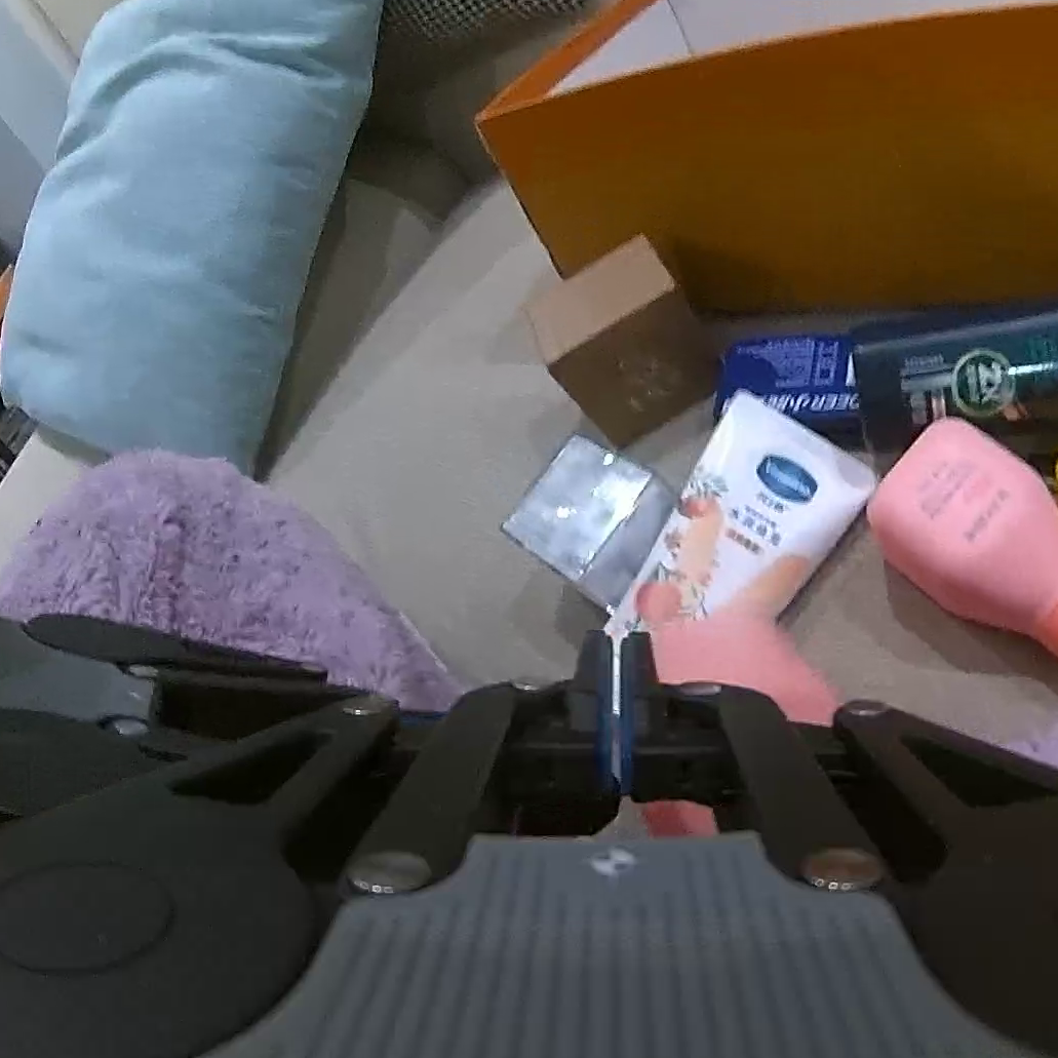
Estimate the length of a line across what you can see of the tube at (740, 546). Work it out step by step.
Physical size ~ 4.2 cm
Edges: (674, 511), (805, 582)
Size in the image = sqrt((805 - 674)**2 + (582 - 511)**2) = 149 px
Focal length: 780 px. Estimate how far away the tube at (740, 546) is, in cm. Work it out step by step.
Distance = focal length * physical size / size in the image = 780 * 4.2 / 149 = 22.0 cm
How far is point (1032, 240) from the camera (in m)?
0.211
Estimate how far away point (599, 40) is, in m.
0.335
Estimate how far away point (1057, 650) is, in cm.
15.6
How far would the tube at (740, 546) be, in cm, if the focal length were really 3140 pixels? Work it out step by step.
Distance = focal length * physical size / size in the image = 3140 * 4.2 / 149 = 88.5 cm
